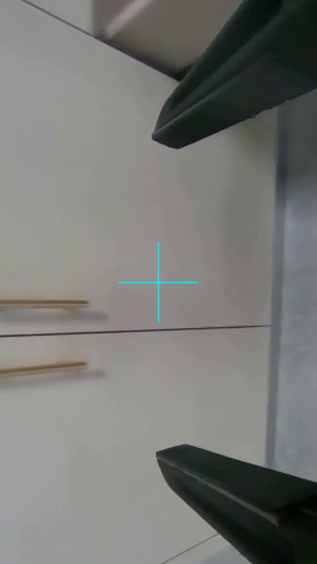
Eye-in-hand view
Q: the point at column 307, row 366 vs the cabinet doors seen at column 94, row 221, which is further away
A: The point at column 307, row 366.
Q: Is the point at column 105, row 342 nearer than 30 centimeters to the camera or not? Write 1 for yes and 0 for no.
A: 0
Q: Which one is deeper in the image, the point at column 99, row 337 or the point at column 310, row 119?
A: The point at column 310, row 119.
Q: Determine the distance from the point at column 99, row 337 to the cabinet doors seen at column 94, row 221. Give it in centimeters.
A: Approximately 16.8 centimeters.
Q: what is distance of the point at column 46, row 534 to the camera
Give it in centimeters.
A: Approximately 53.3 centimeters.
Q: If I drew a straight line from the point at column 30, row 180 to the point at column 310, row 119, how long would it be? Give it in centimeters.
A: Approximately 71.9 centimeters.
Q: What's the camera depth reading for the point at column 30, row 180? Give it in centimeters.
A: Approximately 54.0 centimeters.
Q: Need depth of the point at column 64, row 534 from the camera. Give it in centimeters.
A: Approximately 55.1 centimeters.
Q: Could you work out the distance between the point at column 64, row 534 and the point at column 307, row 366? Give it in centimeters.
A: Approximately 64.8 centimeters.
